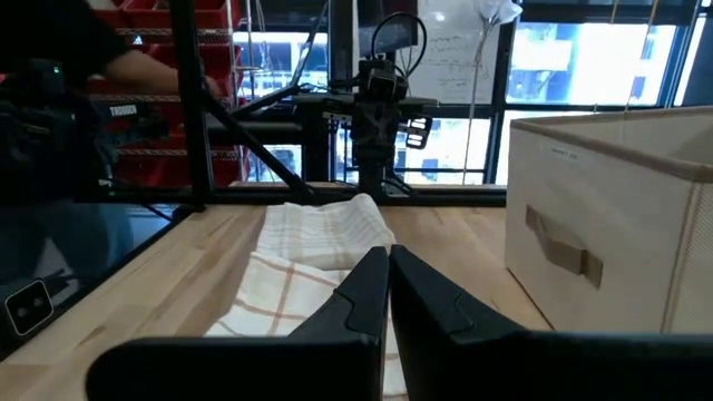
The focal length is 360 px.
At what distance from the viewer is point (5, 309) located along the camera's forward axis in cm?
33.8

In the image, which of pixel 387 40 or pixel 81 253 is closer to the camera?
pixel 81 253

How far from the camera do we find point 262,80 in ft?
9.784

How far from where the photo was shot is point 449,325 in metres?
0.060

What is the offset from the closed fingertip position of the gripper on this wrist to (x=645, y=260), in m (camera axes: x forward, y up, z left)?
(0.128, -0.020, -0.182)

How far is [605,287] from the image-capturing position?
0.925 feet

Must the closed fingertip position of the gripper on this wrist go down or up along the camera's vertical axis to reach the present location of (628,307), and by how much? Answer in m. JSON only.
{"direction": "down", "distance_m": 0.058}

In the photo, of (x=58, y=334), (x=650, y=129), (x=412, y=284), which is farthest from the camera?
(x=650, y=129)

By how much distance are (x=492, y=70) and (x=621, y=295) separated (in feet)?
11.092

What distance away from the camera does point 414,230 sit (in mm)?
635

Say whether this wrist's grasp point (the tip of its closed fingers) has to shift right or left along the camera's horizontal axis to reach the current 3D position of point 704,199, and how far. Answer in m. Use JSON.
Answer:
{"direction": "right", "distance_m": 0.179}

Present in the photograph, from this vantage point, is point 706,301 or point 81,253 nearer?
point 706,301

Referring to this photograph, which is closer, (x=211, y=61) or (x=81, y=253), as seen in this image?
(x=81, y=253)

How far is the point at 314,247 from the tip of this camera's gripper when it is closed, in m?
0.413

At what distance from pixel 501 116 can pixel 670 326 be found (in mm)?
3502

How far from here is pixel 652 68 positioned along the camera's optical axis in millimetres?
3408

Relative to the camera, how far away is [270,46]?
2.982 metres

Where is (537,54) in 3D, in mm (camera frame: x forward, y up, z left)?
(3301, 1371, -1679)

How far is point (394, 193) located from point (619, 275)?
54.8cm

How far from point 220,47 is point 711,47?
4221 mm

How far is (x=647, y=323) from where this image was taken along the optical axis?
238 millimetres

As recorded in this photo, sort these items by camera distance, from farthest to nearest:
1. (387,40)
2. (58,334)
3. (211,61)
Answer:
(211,61), (387,40), (58,334)

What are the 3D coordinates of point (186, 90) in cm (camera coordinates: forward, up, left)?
(69.5, 21.7, 33.0)

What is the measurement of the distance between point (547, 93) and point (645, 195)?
12.247 ft

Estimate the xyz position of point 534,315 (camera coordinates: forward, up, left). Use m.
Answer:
(0.401, -0.128, -0.200)

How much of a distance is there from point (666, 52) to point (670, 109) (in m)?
4.086

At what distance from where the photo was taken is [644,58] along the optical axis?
3342mm
